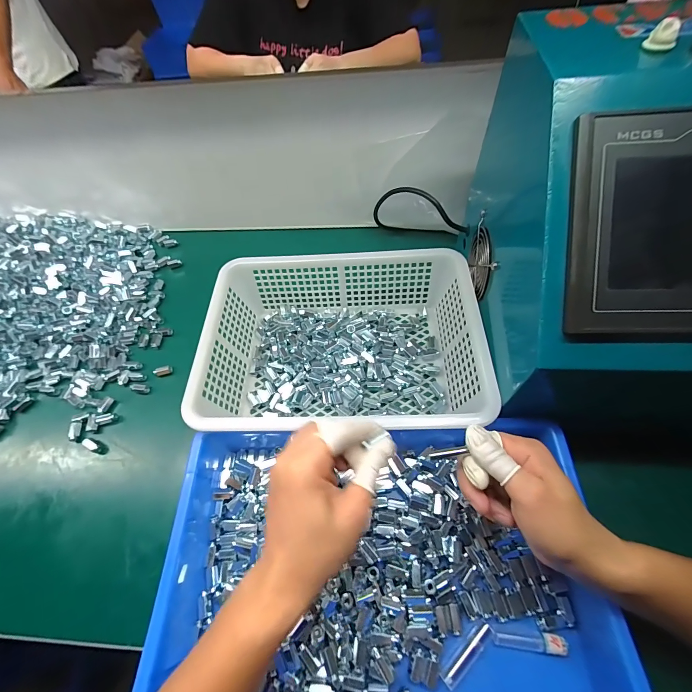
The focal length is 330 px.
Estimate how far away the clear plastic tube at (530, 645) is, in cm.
28.3
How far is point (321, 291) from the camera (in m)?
0.370
